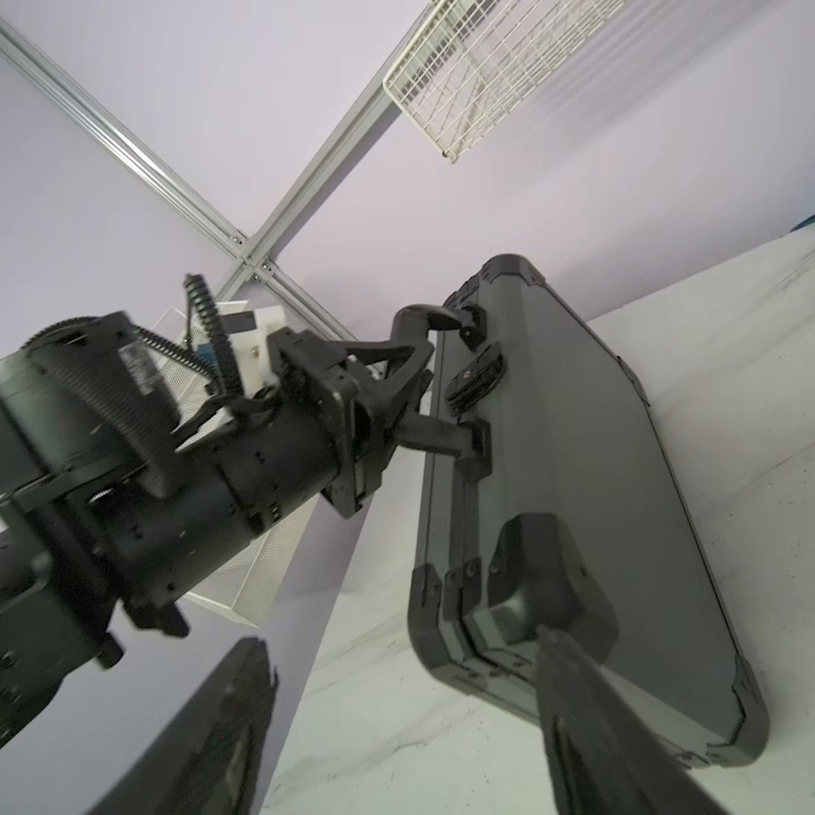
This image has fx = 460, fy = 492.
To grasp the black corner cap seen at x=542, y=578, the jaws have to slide right.
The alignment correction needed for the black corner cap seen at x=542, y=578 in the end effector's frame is 63 millimetres right and 68 millimetres down.
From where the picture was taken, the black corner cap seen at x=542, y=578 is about 202 millimetres away.
